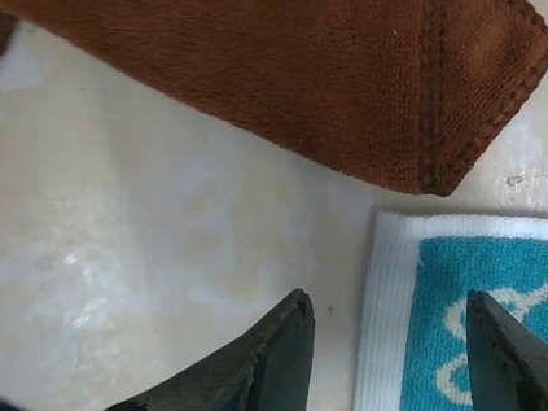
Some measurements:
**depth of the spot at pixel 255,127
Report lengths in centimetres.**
14.7 cm

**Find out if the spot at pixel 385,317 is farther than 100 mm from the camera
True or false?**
true

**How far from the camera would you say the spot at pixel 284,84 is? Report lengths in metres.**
0.143 m

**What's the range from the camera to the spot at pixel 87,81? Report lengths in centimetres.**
15.3 cm

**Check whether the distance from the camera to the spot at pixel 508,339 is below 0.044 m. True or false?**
false

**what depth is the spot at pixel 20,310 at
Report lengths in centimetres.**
16.3 cm

